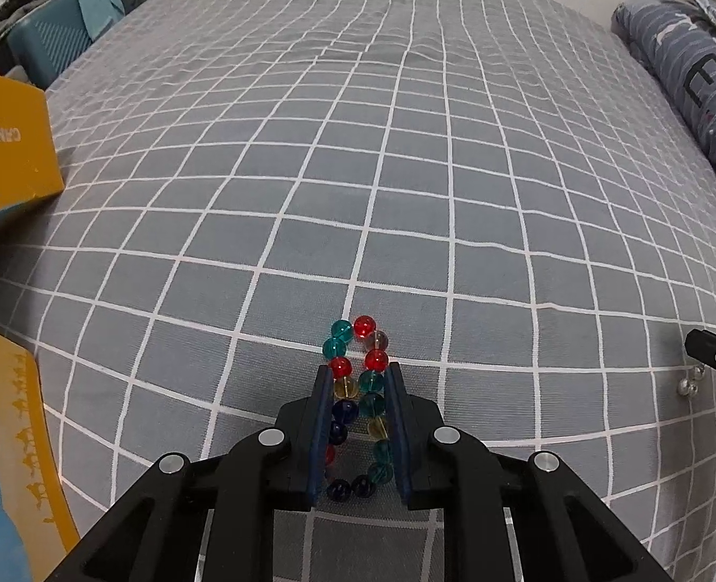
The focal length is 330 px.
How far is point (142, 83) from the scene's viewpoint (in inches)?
12.14

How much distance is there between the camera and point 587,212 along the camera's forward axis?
201 mm

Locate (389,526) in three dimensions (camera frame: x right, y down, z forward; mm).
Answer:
(13, 94, 107)

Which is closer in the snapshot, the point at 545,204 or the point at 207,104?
the point at 545,204

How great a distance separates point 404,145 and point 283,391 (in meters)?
0.19

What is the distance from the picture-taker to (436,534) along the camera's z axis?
10.4 centimetres

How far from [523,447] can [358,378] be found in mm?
83

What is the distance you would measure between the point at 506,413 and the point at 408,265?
0.292 feet

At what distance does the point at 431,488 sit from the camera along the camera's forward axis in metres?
0.06

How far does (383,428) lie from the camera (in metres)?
0.12

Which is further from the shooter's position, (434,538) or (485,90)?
(485,90)

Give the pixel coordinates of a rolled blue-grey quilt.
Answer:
[706, 109]

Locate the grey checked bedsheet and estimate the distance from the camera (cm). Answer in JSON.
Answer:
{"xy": [440, 189], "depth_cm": 20.0}

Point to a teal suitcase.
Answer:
(49,40)

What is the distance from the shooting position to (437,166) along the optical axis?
21.2cm

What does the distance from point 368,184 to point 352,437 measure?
14.7 centimetres

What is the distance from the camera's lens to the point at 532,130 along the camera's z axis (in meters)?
0.26

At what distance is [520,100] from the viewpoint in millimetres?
287

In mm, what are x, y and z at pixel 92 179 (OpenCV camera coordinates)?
(-236, -102, 208)

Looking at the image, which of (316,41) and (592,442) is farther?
(316,41)
